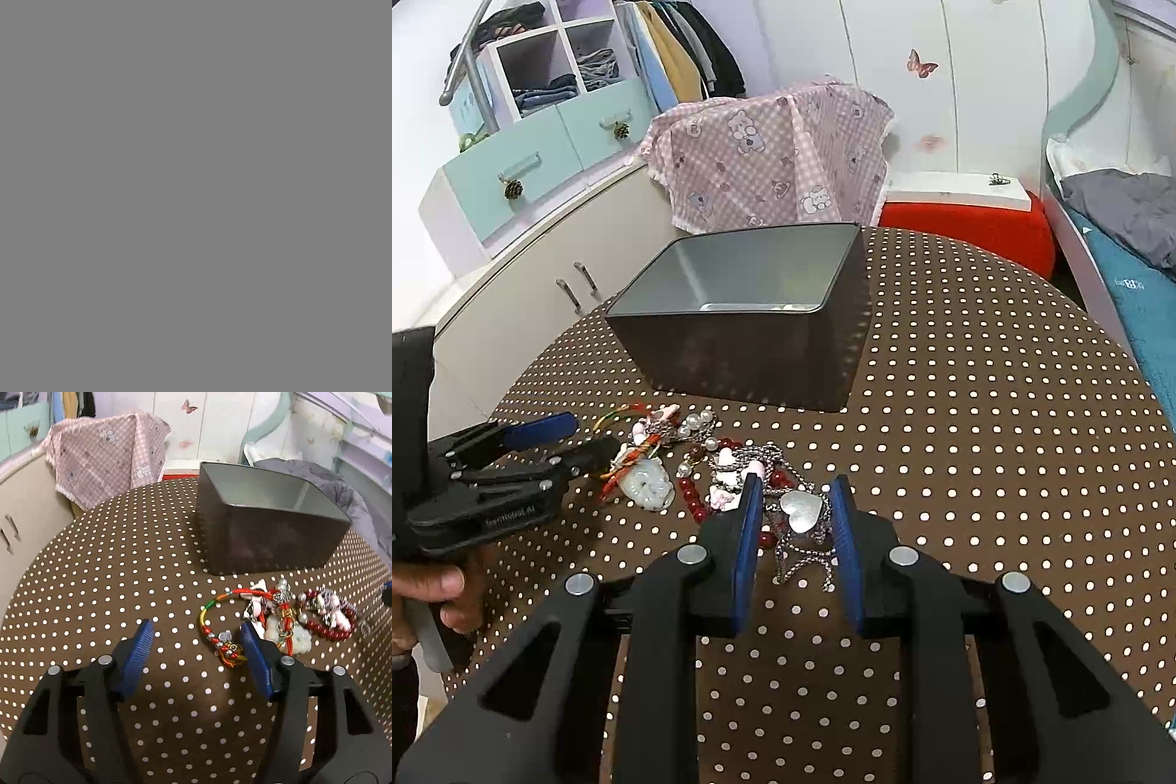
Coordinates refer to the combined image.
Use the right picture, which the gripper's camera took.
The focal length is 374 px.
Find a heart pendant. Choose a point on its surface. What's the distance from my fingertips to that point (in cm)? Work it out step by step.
Where the fingertips would meet: pixel (797, 496), depth ≈ 12.9 cm
Heart pendant: pixel (802, 510), depth ≈ 12.7 cm
Forward = object depth - fingertip depth = 12.7 - 12.9 = -0.2 cm
Right of the fingertips ≈ 0.2 cm
Down from the fingertips ≈ 0.4 cm
Total distance = √(forward² + right² + down²) = √((-0.2)² + 0.2² + 0.4²) = 0.5 cm
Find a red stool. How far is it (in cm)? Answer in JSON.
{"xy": [971, 223], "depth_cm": 112.5}
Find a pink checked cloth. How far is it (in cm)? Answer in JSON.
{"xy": [772, 163], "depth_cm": 84.5}
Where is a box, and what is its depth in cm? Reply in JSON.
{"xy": [747, 320], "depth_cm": 16.9}
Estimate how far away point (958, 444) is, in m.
0.17
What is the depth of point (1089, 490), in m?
0.14
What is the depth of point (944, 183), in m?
1.19
